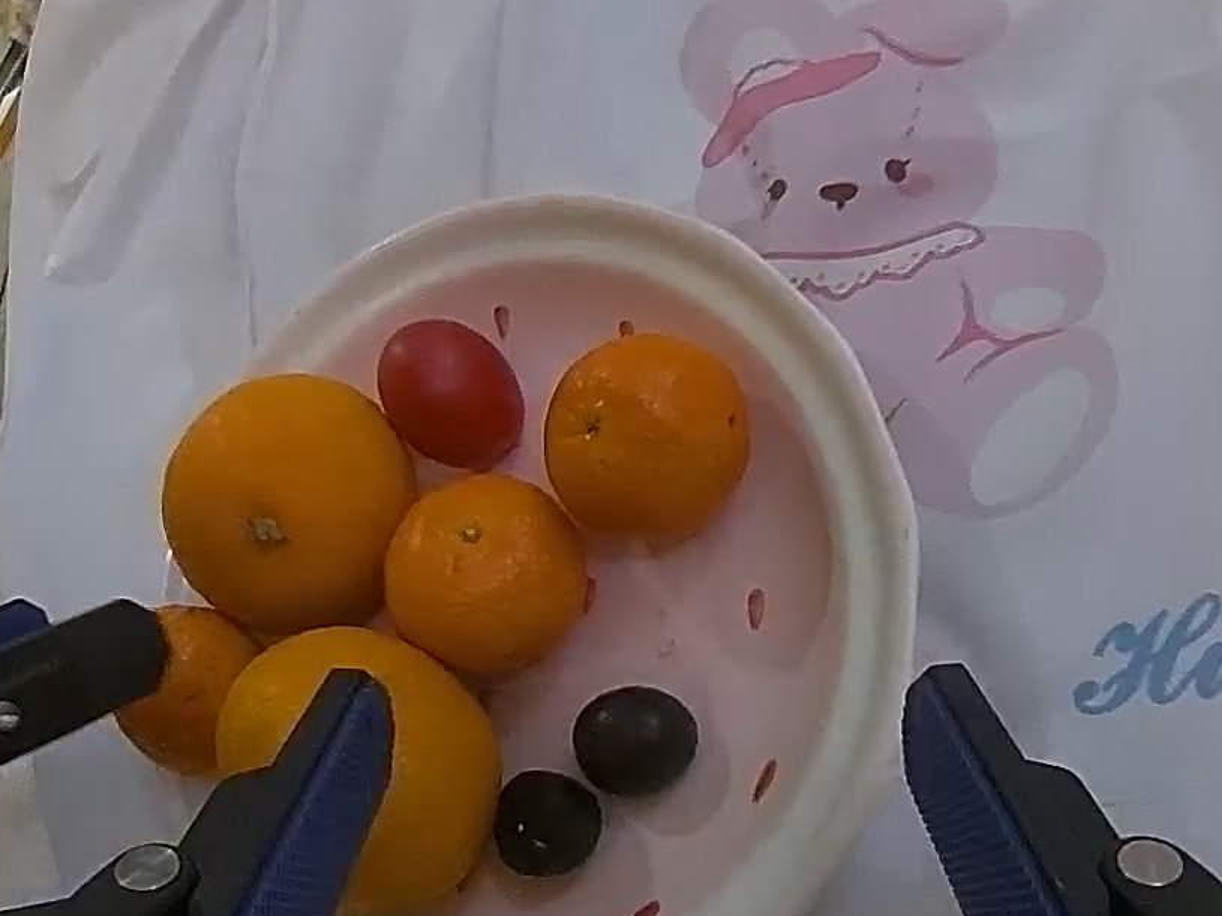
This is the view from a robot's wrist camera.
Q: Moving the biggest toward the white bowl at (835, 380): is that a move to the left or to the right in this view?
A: right
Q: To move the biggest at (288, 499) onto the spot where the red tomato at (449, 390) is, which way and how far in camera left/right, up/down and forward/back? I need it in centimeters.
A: right: 3.2 cm; up: 2.5 cm; forward: 2.1 cm
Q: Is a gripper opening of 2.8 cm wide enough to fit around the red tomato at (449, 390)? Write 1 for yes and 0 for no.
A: 0
